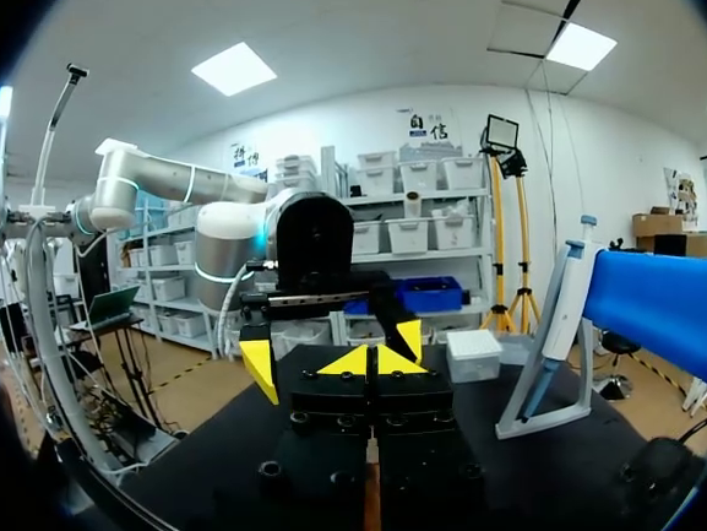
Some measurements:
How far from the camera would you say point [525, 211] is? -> 5.3 feet
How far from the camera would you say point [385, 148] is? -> 7.4 feet
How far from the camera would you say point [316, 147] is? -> 7.9 feet
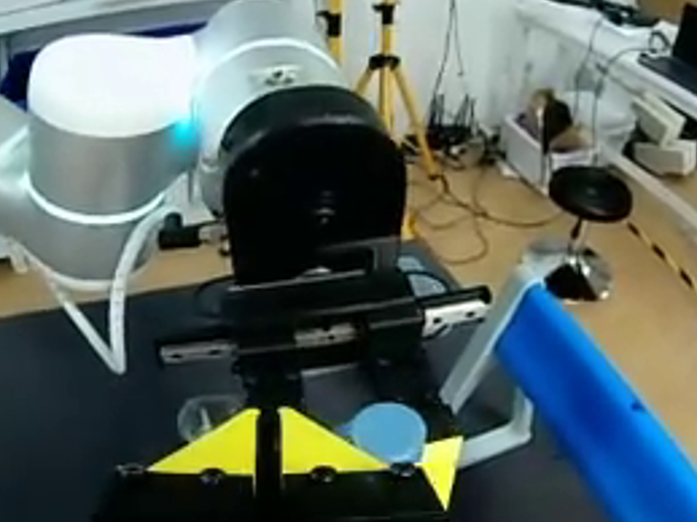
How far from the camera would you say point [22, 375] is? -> 2.1 feet
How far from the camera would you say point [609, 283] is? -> 6.6 feet
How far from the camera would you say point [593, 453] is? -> 1.2 feet
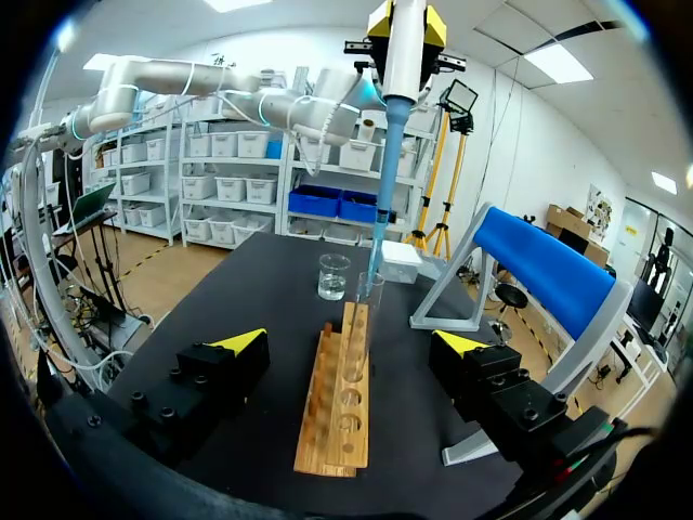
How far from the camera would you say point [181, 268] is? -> 5.5 feet
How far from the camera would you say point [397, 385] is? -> 1.0 feet
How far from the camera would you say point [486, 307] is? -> 6.3 feet
